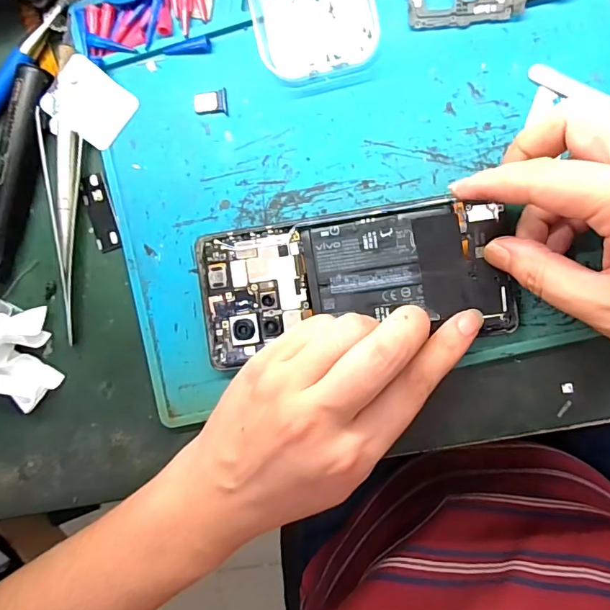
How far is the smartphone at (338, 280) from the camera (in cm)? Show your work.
Edges: (198, 266), (514, 224)
Actual span across the view ≈ 16.6 cm
Span in pixels = √((514 - 198)² + (266 - 224)²) = 319 px
Focal length ≈ 450 px
Distance = focal length × actual span / span in pixels = 450 × 16.6 / 319 = 23.4 cm
